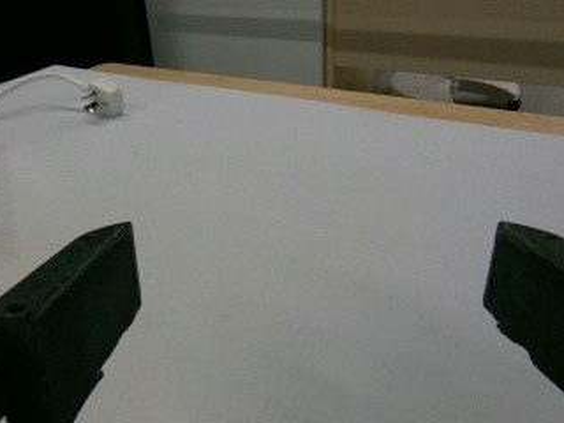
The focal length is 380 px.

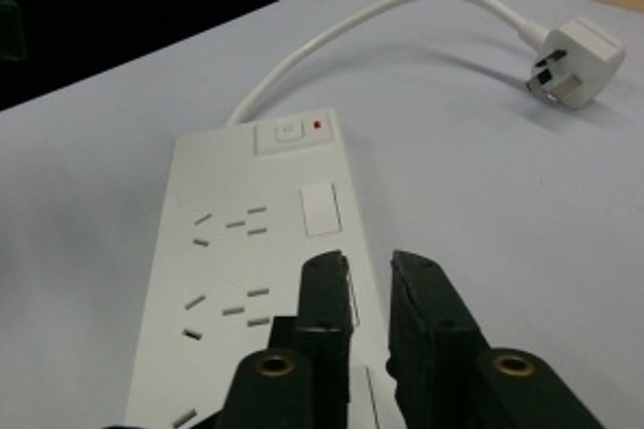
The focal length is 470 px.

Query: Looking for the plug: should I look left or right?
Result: Right.
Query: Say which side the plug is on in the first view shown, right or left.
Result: Left.
